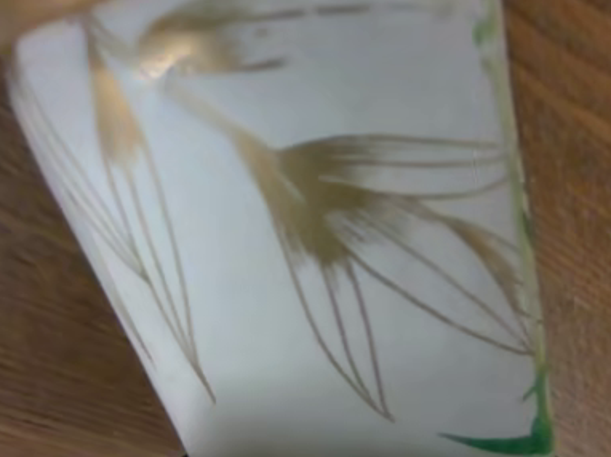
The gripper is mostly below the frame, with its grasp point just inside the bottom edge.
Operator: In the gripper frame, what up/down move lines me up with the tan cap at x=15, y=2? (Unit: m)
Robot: 0.075 meters up
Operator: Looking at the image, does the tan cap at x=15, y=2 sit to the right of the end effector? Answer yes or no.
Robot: no
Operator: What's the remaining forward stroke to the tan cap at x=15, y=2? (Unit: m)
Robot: ~0.009 meters
